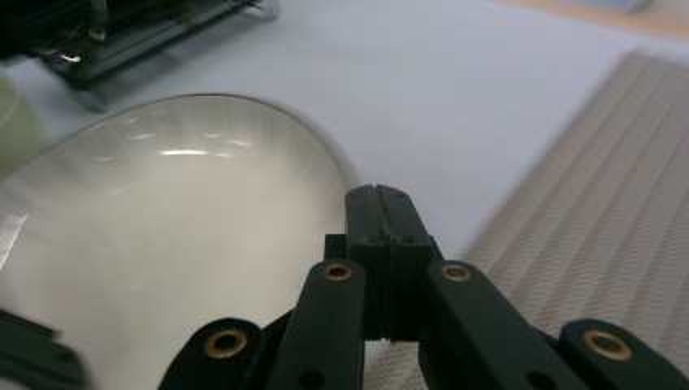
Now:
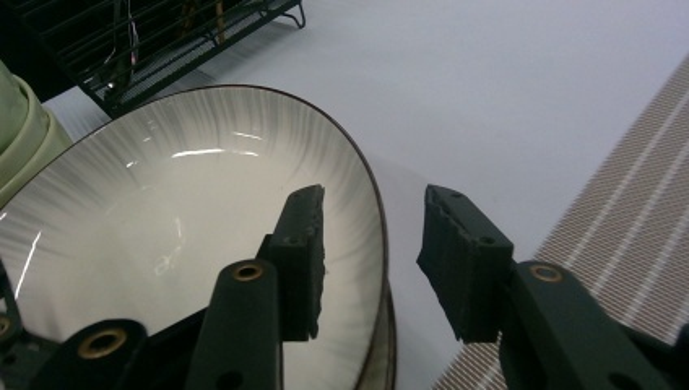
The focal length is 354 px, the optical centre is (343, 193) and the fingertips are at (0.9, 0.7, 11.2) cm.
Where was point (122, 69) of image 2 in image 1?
[89, 45]
